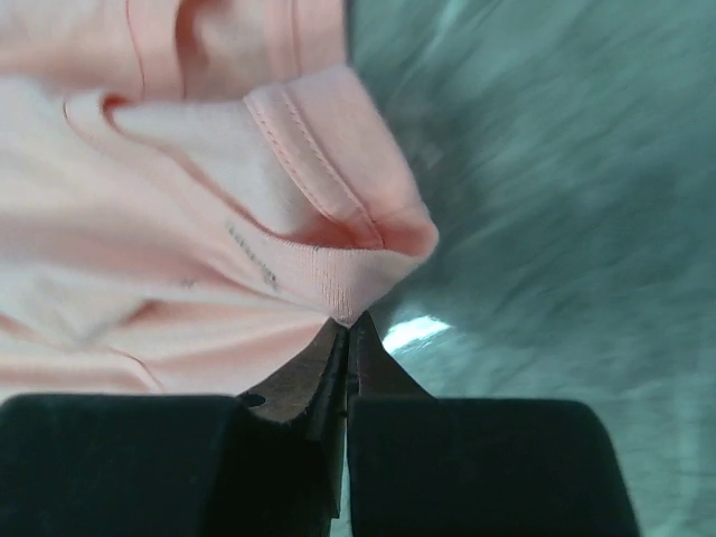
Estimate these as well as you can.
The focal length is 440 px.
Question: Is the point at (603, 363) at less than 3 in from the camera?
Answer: no

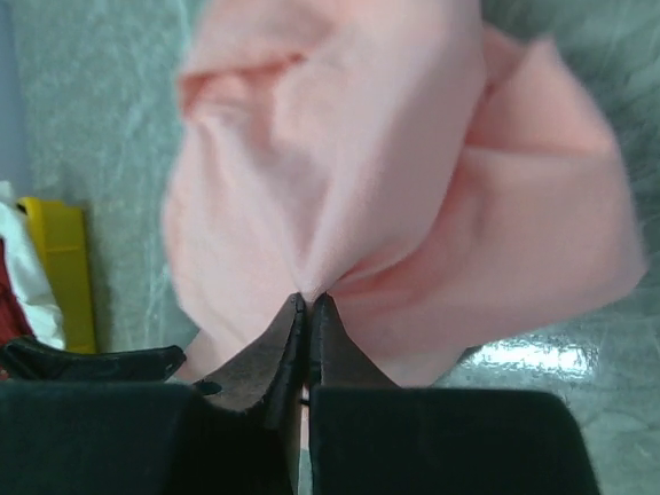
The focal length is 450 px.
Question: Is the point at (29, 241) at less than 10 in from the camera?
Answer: no

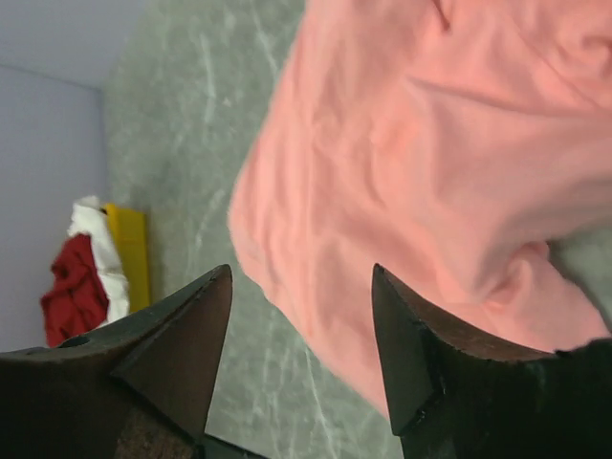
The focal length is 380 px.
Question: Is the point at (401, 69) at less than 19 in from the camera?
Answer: yes

